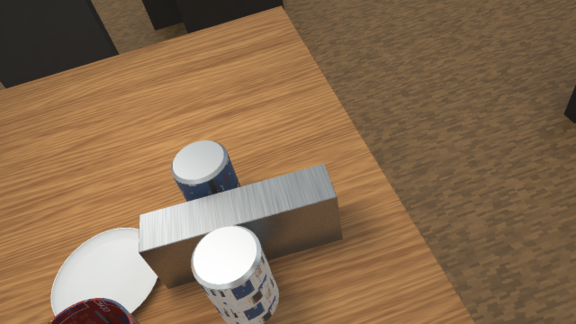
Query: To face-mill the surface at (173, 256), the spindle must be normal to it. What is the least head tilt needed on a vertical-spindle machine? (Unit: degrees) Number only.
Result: 90
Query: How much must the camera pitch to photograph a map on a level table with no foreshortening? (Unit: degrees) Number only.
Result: 43
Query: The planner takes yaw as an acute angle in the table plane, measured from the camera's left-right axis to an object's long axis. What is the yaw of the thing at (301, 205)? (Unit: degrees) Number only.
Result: 13
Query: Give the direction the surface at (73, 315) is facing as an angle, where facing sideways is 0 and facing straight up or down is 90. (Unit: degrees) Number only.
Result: 1
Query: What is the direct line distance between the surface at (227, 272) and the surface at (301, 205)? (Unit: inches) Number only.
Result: 4.5
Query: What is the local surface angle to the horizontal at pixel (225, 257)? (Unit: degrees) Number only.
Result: 0
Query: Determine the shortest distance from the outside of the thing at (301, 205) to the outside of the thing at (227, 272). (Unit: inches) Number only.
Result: 0.3
